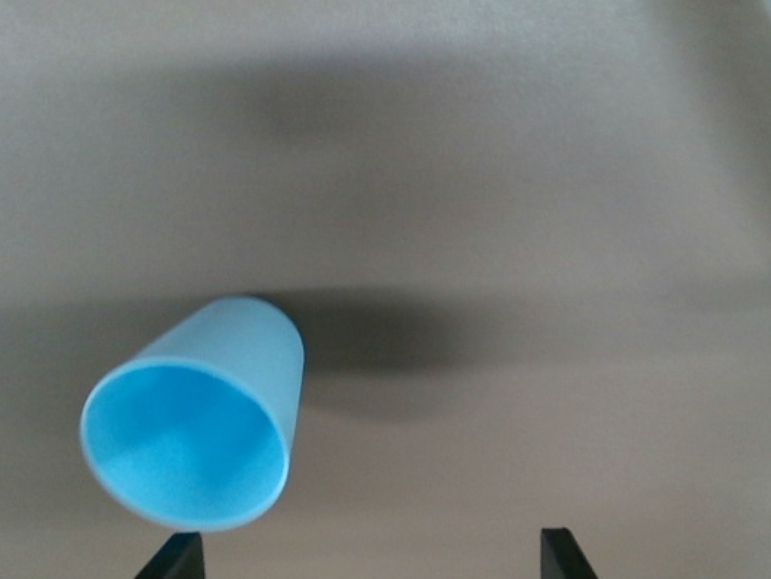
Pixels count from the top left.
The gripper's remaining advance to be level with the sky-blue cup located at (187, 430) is 9.1 cm.
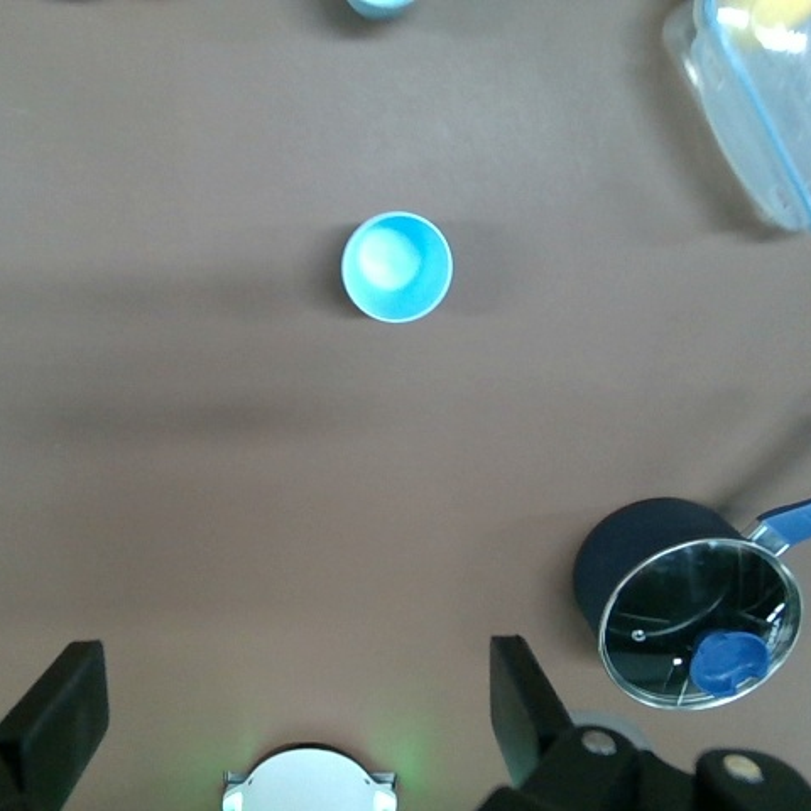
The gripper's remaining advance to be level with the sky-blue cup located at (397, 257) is 37.6 cm.
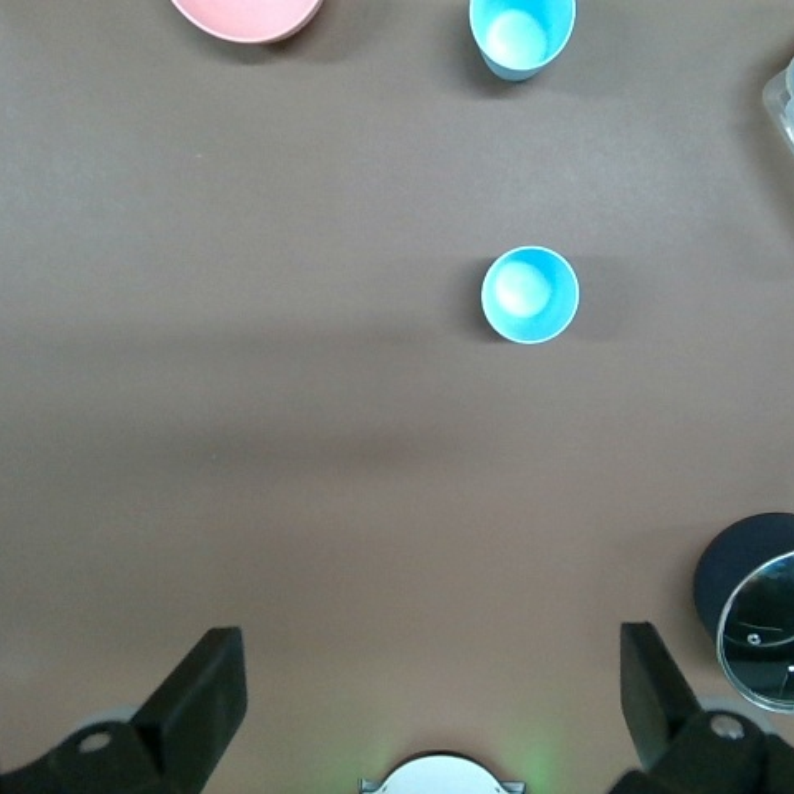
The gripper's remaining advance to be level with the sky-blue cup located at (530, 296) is 42.2 cm.
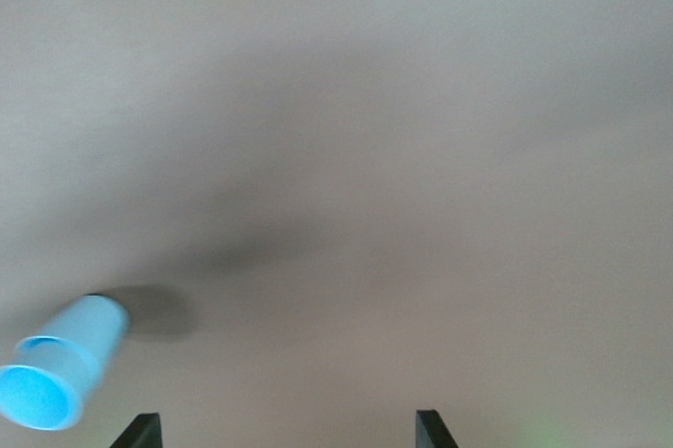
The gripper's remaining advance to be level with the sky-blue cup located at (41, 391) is 24.1 cm.
